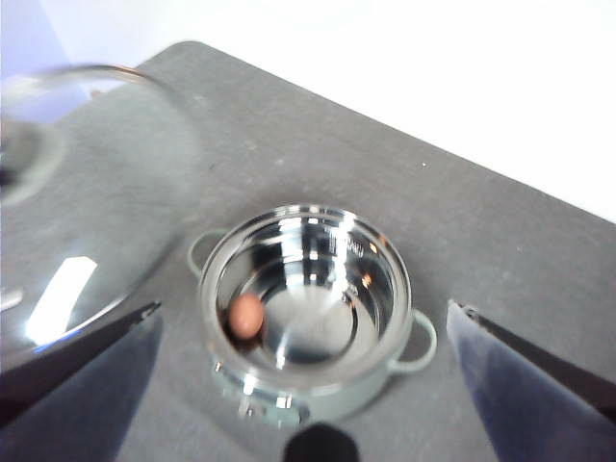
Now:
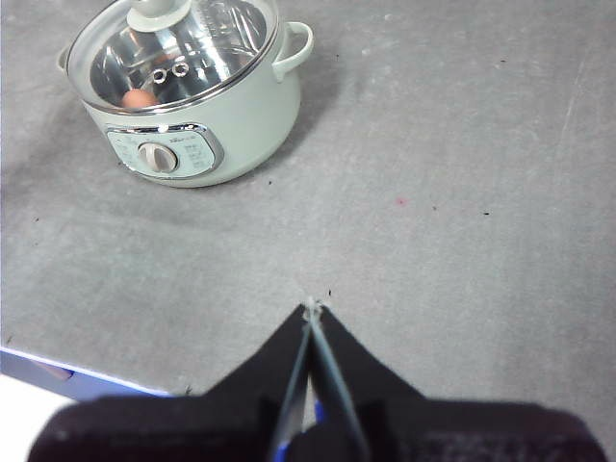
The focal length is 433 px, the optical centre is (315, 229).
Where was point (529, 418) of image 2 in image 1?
on the gripper
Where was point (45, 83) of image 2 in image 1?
[167, 201]
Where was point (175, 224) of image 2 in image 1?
[236, 444]
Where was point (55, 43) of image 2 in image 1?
[188, 156]
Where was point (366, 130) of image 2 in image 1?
[450, 415]
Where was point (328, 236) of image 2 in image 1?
out of view
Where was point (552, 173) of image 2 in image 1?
out of view
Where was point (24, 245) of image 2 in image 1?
hidden
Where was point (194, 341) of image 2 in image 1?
out of view
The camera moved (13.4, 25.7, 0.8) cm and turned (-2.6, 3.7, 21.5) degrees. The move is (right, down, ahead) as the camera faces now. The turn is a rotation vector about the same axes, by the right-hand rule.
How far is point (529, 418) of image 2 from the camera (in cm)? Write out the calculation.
Same point in image 1: it moves with the camera, so can't triangulate
Estimated depth ~ 5.7 cm
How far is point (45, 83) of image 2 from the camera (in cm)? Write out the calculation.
Same point in image 1: (167, 201)
Lens distortion: small
Corrected for the turn = (167, 201) rotated by (2.6, -3.7, -21.5) degrees = (132, 244)
Disparity in y = 244 - 83 = 161 px
Pixels from centre = 244 - 229 = 15 px
Depth = (focal length * move down - pixels from centre * move ahead) / disparity = (433 * 25.7 - 15 * 0.8) / 161 = (11128.1 - 12) / 161 = 11116.1 / 161 = 69.0 cm
